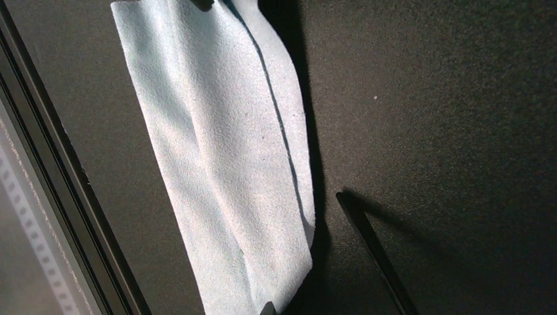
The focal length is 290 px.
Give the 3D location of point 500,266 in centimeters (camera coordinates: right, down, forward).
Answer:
(5.5, 2.6, 6.9)

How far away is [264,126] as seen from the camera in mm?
90

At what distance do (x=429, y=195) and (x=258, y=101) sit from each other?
2.16 inches

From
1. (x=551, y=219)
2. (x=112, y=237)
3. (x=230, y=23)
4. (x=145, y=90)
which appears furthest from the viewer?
(x=112, y=237)

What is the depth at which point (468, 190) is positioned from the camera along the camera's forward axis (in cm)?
6.8

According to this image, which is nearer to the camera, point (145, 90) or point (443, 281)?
point (443, 281)

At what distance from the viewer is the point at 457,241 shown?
72mm

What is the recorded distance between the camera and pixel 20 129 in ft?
0.66

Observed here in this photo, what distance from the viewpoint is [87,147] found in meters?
0.16

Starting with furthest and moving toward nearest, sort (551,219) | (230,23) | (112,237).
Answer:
(112,237)
(230,23)
(551,219)

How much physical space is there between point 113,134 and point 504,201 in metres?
0.15

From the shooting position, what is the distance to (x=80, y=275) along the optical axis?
20.4 centimetres

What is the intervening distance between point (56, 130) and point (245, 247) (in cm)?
14.8

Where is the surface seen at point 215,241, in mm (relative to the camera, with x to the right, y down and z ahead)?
(-24, 33, 114)

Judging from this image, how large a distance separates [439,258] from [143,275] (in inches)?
5.95

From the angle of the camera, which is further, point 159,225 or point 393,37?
point 159,225

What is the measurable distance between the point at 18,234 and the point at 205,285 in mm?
236

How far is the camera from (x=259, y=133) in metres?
0.09

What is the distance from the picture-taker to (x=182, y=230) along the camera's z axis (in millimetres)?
121

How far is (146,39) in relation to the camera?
107 millimetres

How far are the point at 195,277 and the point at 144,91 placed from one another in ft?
0.29

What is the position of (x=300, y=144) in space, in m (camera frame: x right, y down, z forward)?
(0.008, -0.004, 0.086)

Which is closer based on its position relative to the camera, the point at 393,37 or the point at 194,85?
the point at 393,37
